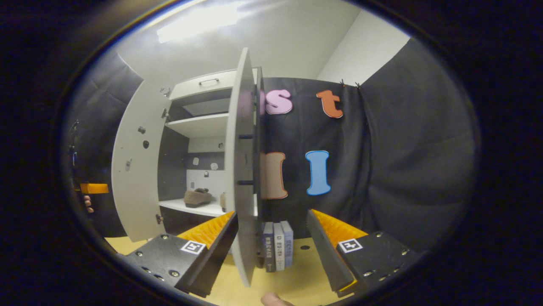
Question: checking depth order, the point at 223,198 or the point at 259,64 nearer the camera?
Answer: The point at 223,198.

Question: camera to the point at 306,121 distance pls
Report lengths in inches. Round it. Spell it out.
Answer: Thirty-four inches.

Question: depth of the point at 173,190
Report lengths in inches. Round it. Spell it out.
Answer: Twenty-three inches.

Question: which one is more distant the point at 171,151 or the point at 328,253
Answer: The point at 171,151.

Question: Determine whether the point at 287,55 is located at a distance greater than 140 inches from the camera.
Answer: No.

